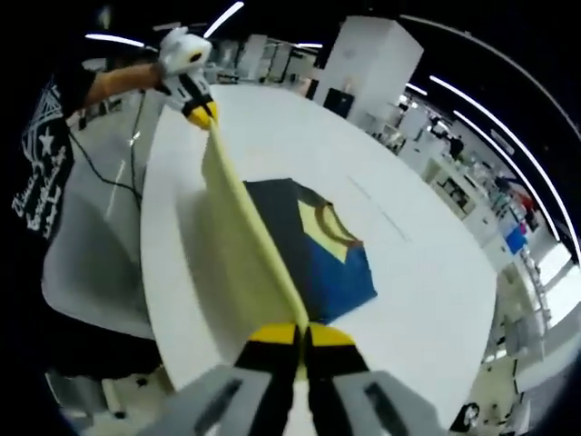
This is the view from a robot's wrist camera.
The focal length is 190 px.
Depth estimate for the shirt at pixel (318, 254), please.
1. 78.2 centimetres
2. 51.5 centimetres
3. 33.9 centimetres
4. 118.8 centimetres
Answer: 3
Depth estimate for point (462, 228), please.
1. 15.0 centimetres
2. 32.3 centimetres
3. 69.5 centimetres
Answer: 3
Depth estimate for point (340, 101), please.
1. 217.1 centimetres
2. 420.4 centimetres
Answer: 1
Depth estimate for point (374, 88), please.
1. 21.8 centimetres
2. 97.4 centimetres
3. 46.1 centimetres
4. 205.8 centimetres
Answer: 4
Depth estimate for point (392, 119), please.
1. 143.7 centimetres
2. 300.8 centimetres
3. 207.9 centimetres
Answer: 3
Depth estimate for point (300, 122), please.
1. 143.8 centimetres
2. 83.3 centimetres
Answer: 2
